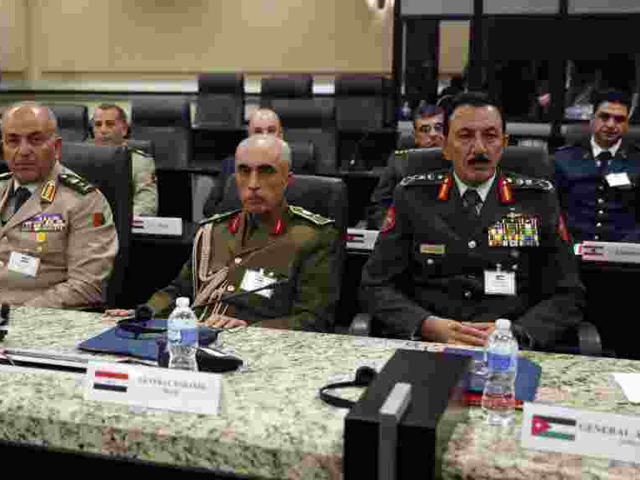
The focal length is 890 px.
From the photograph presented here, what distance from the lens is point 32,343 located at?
1.67 meters

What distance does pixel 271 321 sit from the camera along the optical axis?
2.37m

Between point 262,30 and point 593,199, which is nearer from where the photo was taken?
point 593,199

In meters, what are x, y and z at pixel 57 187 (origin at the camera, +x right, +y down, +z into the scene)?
(-0.78, -0.16, 2.62)

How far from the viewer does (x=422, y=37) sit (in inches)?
303

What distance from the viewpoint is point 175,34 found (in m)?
8.95

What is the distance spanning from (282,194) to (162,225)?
42.1 inches

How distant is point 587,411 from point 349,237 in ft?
7.26

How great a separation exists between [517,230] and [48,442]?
1541 mm

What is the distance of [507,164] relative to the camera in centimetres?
267

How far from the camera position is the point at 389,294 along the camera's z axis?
8.11 feet

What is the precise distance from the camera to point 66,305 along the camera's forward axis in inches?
98.6

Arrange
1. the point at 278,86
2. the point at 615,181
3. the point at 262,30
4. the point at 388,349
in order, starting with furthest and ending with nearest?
the point at 262,30 > the point at 278,86 > the point at 615,181 > the point at 388,349

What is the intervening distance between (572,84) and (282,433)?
6563 millimetres

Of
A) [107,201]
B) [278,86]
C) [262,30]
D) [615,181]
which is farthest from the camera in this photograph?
[262,30]

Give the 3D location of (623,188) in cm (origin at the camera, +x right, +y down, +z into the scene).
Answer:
(139, -23, 411)

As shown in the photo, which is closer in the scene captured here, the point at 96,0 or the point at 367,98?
the point at 367,98

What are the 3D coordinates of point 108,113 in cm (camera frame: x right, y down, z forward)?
(-119, -71, 496)

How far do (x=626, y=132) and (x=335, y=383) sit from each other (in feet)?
11.0

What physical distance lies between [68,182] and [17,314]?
773mm

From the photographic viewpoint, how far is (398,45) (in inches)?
304

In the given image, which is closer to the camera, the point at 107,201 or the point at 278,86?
the point at 107,201

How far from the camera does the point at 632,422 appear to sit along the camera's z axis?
1.14 m
